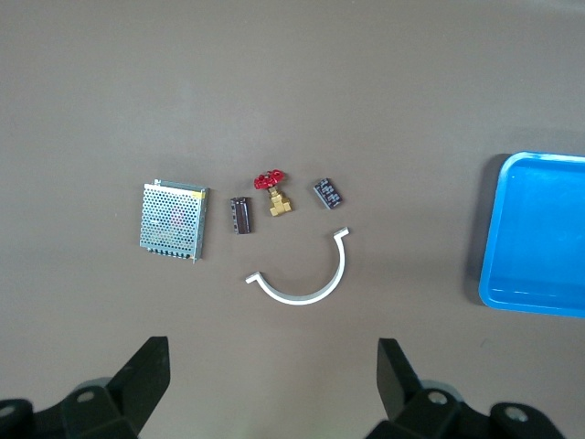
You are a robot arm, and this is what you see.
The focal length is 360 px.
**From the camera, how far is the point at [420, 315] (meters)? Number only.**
0.639

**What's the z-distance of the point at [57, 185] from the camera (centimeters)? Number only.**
64.1

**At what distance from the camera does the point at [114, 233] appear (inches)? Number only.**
25.5

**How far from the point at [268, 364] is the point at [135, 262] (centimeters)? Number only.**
31.3

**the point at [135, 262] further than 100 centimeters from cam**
No

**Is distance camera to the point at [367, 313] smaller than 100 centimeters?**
Yes

